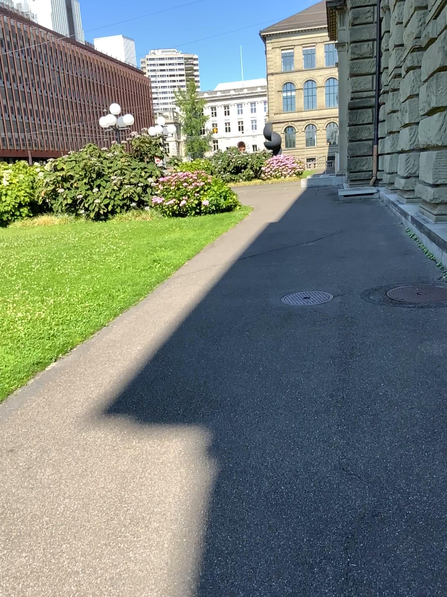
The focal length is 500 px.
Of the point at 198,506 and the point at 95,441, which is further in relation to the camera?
the point at 95,441

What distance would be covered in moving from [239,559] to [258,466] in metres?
0.58

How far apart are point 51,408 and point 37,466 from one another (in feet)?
2.19

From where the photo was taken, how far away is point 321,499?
220 cm

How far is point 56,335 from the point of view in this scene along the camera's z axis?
452 centimetres

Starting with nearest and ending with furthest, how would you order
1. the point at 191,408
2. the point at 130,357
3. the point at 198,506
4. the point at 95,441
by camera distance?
1. the point at 198,506
2. the point at 95,441
3. the point at 191,408
4. the point at 130,357

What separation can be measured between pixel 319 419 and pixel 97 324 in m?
2.71

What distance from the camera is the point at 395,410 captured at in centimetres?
286

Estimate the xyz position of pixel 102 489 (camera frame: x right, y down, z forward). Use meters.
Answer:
(-0.58, 0.96, 2.40)

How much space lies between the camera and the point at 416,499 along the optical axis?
7.01 feet

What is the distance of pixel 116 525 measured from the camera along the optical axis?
7.09 ft

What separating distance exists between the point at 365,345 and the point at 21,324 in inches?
124

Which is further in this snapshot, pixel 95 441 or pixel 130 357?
pixel 130 357

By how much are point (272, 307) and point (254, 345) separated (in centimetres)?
96

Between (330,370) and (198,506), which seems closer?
(198,506)

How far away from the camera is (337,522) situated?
6.74 feet

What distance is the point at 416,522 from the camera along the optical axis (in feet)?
6.59

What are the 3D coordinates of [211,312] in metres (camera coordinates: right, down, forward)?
(-0.11, 0.21, 4.97)

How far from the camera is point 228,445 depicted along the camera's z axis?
8.81ft

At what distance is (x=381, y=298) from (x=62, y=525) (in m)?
3.67

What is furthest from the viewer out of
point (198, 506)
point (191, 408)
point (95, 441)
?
point (191, 408)

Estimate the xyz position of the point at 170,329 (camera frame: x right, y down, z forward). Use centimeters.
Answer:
(-49, 34, 462)

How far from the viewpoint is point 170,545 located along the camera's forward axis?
2.03 metres
